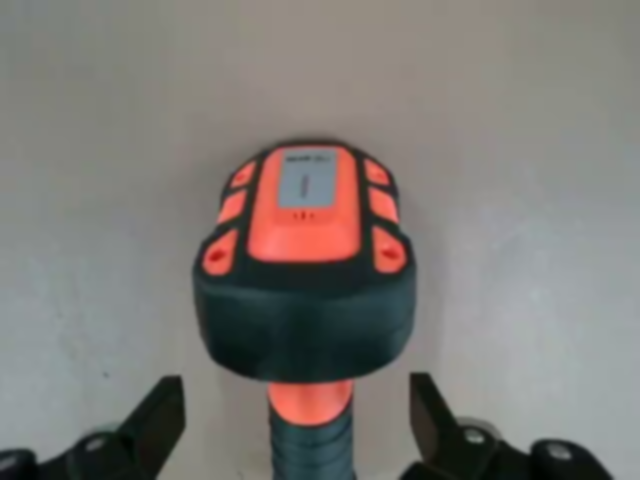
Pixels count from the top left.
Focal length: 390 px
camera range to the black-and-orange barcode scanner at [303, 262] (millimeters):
110
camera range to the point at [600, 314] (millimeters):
190
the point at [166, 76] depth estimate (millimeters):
170
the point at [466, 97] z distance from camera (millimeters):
169
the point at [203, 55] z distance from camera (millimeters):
168
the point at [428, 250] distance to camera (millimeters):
185
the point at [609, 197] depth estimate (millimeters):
177
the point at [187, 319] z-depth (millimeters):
197
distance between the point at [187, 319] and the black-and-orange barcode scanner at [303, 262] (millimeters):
112
